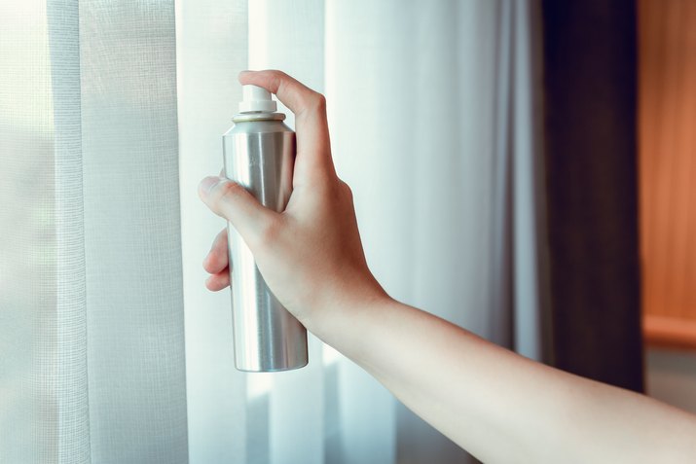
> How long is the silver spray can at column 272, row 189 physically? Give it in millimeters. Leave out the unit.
185
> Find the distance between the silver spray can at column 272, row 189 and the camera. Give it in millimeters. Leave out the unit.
778
